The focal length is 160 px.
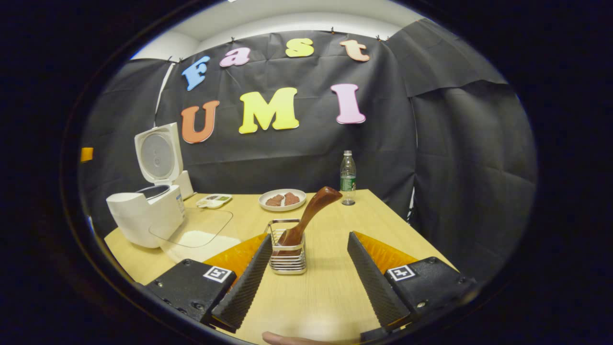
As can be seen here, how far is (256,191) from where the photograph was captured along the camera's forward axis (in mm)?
866

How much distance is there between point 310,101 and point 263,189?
64.2cm

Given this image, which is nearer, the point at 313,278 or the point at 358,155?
the point at 313,278

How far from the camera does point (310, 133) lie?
2.650 feet

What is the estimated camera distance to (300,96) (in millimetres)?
774

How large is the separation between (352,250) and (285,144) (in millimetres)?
766

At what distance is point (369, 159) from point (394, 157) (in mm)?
170

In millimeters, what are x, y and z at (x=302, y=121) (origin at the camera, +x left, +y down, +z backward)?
(24, -337, -799)

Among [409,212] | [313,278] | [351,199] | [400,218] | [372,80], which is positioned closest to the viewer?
[313,278]

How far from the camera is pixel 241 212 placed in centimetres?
53.7

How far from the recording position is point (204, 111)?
2.393ft

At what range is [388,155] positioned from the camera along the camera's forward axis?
80.9 cm

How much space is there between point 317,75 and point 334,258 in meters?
1.005

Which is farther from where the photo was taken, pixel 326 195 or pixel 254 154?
pixel 254 154

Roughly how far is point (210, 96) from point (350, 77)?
903 millimetres

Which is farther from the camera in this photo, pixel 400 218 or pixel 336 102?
pixel 336 102

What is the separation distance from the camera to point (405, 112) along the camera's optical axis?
729 mm

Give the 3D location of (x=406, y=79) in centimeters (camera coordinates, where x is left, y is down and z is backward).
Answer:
(-64.6, -70.7, -63.1)

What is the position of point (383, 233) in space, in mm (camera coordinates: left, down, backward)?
(-210, 180, -354)

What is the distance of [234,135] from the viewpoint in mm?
798

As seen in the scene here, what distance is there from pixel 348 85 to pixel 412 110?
1.449ft

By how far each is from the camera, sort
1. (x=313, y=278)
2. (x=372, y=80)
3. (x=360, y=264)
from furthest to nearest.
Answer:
(x=372, y=80) → (x=313, y=278) → (x=360, y=264)

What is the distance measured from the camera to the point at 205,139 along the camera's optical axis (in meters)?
0.767
